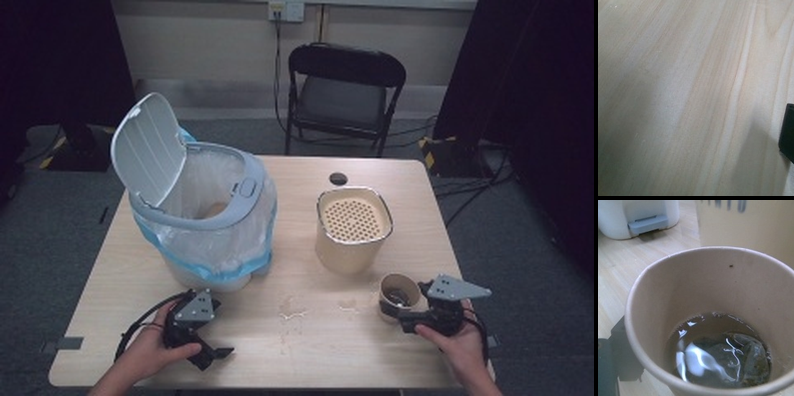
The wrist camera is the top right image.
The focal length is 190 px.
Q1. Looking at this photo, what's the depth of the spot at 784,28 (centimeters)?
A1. 14.6 cm

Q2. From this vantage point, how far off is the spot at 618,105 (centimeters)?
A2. 10.0 cm

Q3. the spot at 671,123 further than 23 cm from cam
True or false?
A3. false

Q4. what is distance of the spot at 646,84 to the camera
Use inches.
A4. 4.3 in

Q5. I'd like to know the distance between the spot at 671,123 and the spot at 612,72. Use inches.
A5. 1.8 in

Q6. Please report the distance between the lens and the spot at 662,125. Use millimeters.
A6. 99 mm

